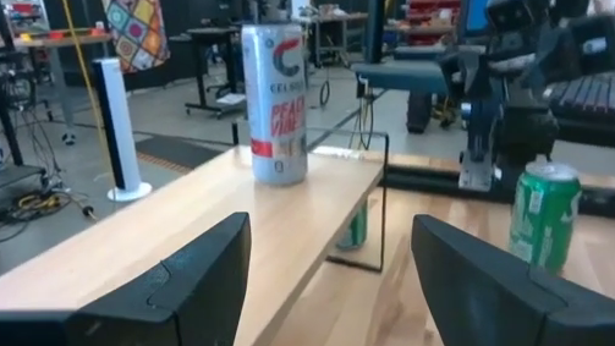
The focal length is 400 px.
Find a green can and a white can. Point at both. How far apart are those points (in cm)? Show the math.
Green can: at (549, 182), depth ≈ 44.2 cm
White can: at (272, 42), depth ≈ 34.7 cm
Difference across the image ≈ 33.2 cm
Depth difference = 44.2 − 34.7 = 9.5 cm
Distance = √(difference across the image² + depth difference²) = √(33.2² + 9.5²) = 34.5 cm
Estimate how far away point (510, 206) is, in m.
0.64
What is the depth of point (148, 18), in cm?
542.2
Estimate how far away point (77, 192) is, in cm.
280.8
